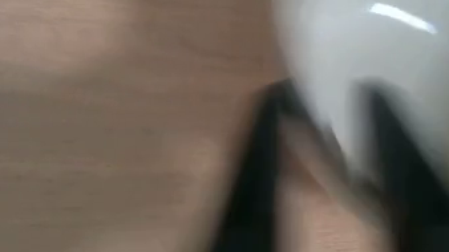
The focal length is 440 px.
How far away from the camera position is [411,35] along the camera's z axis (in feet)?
0.528

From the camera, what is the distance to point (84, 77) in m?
0.153

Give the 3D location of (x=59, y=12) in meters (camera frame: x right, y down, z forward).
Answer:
(-0.053, -0.038, 0.151)

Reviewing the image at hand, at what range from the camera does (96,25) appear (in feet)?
0.505

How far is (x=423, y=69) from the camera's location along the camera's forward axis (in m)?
0.160

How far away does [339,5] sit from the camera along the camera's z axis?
157 mm

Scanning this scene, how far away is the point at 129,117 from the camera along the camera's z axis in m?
0.158

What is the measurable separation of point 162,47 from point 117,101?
25mm

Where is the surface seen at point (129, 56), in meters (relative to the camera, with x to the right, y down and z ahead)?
(-0.032, -0.024, 0.156)

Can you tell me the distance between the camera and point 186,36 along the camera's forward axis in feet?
0.527

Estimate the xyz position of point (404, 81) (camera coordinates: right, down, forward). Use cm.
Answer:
(7.1, -1.8, 16.0)

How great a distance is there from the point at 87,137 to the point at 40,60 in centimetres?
2.9

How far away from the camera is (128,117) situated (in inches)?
6.21

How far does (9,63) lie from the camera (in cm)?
14.7

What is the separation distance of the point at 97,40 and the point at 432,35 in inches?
4.90
